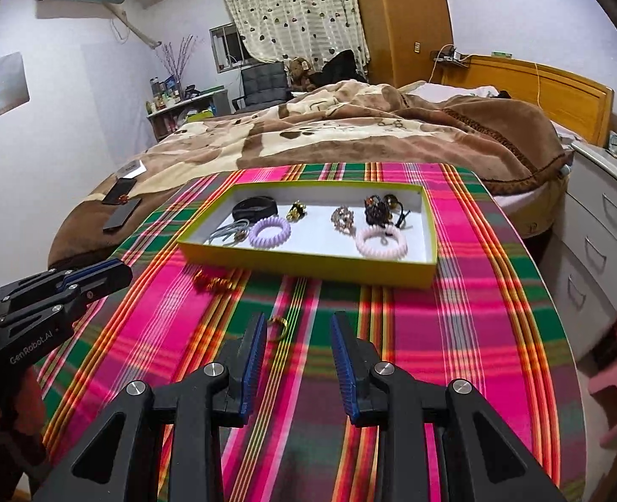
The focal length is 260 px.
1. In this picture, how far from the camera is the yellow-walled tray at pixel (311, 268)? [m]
Looks like 0.24 m.
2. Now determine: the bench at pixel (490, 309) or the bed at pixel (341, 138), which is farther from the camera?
the bed
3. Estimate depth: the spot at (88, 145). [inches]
51 in, roughly.
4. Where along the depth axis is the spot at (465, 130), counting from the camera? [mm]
764 mm from the camera.
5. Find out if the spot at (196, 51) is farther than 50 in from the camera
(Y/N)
Y.
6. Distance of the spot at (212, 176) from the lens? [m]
The camera is 0.53 m from the spot at (212, 176).
